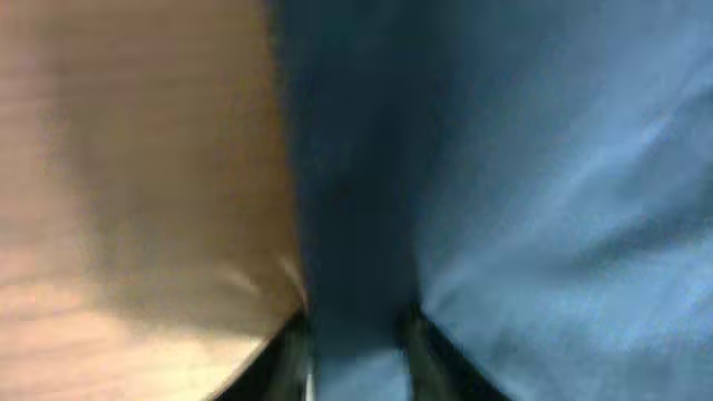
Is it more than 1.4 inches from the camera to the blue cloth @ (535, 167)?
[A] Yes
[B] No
A
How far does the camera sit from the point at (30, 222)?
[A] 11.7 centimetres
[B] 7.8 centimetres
B
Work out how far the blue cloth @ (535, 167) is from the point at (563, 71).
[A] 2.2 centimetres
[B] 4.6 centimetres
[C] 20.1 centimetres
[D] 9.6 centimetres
A
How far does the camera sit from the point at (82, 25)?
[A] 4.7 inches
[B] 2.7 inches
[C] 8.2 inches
B
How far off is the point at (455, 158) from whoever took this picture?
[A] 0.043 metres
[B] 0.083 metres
B
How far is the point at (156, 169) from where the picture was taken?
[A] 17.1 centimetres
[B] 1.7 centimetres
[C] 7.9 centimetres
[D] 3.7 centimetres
C
